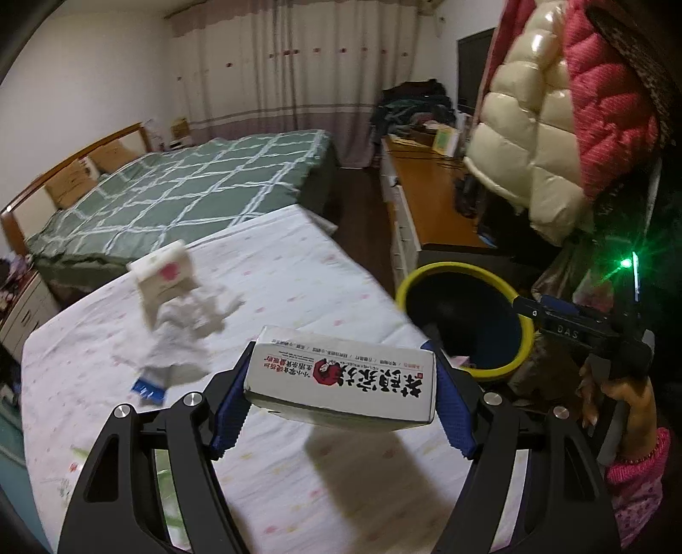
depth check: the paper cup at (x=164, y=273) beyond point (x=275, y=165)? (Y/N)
N

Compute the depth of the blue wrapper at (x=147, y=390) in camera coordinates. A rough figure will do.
21 cm

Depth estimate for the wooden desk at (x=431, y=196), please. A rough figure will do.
97 cm

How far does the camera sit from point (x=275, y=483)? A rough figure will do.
16 cm

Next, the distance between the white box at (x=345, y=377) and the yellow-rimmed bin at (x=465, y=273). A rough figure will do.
43 cm

